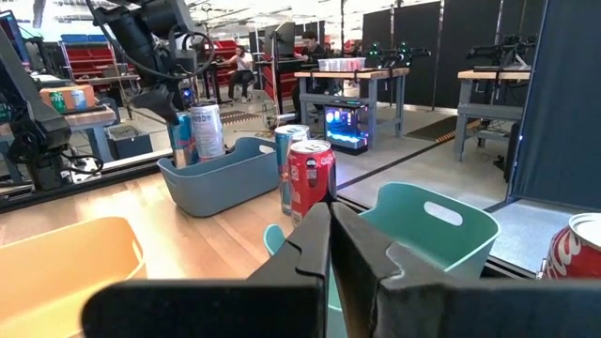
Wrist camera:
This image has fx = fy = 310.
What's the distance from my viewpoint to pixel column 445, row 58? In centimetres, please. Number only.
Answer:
438.0
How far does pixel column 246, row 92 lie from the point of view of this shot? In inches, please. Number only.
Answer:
200.1
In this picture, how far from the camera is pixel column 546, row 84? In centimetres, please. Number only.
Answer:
189.2
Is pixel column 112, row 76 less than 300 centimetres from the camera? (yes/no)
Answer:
No.
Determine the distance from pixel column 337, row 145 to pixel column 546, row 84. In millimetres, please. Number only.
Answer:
2059
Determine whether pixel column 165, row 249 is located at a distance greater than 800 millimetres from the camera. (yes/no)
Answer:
No.
